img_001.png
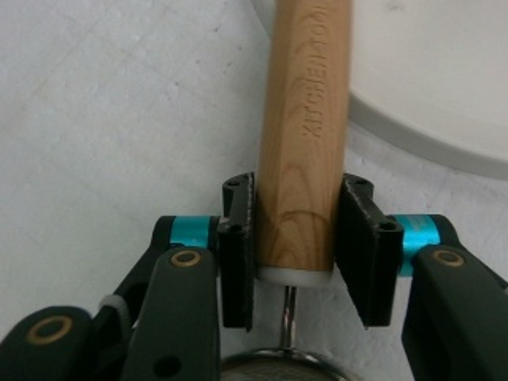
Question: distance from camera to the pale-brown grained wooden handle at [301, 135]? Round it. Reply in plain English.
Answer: From the lens, the pale-brown grained wooden handle at [301, 135] is about 8 centimeters away.

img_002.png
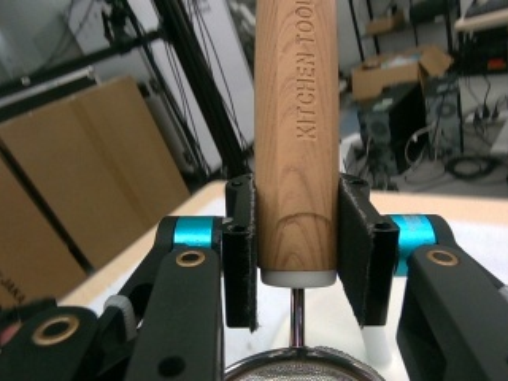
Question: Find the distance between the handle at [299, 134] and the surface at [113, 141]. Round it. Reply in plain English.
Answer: The straight-line distance between the handle at [299, 134] and the surface at [113, 141] is 218 centimeters.

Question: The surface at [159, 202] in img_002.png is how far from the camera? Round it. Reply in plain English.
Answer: The surface at [159, 202] in img_002.png is at a depth of 235 centimeters.

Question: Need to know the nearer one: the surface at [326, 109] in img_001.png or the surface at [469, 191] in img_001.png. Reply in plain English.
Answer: Checking the surface at [326, 109] in img_001.png against the surface at [469, 191] in img_001.png, the one with less depth is the surface at [326, 109] in img_001.png.

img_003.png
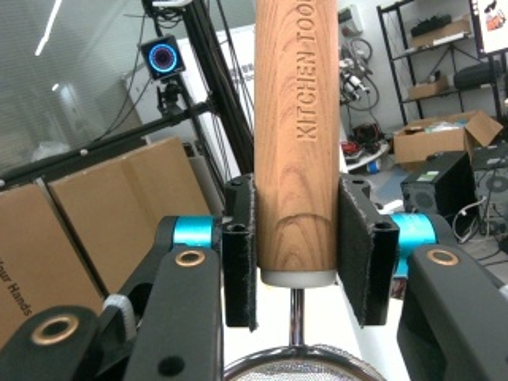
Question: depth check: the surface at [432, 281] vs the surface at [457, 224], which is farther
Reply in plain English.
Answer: Of the surface at [432, 281] and the surface at [457, 224], the camera is farther from the surface at [457, 224].

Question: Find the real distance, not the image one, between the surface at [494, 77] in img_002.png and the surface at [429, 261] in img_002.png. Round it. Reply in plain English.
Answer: In the real scene, the surface at [494, 77] in img_002.png and the surface at [429, 261] in img_002.png are separated by 295 centimeters, point to point.

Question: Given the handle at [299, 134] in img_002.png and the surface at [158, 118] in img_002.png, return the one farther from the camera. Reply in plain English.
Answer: Measured from the camera, the farther of the handle at [299, 134] in img_002.png and the surface at [158, 118] in img_002.png is the surface at [158, 118] in img_002.png.

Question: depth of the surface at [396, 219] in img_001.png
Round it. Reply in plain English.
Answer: The camera is separated from the surface at [396, 219] in img_001.png by 8 centimeters.

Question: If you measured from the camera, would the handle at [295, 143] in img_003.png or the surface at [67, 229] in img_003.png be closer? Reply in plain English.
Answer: Of the handle at [295, 143] in img_003.png and the surface at [67, 229] in img_003.png, the lower depth value goes to the handle at [295, 143] in img_003.png.

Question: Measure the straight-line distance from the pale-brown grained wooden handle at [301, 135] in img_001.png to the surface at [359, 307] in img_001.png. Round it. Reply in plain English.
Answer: The pale-brown grained wooden handle at [301, 135] in img_001.png and the surface at [359, 307] in img_001.png are 4 centimeters apart.

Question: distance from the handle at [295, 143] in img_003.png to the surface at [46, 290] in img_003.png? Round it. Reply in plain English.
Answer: Straight-line distance, the handle at [295, 143] in img_003.png to the surface at [46, 290] in img_003.png: 210 centimeters.

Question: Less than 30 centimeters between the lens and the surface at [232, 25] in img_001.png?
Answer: yes

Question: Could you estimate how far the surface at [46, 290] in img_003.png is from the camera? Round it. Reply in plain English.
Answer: Along the camera's viewing axis, the surface at [46, 290] in img_003.png is 181 centimeters out.

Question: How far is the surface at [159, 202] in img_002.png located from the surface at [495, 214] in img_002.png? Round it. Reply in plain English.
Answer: Between the surface at [159, 202] in img_002.png and the surface at [495, 214] in img_002.png, the distance is 215 centimeters.

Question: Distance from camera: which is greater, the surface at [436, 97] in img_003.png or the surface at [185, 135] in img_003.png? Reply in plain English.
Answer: Between the surface at [436, 97] in img_003.png and the surface at [185, 135] in img_003.png, the object deeper in the scene is the surface at [436, 97] in img_003.png.

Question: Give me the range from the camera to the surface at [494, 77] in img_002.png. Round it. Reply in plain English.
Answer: The surface at [494, 77] in img_002.png has a depth from the camera of 238 centimeters.

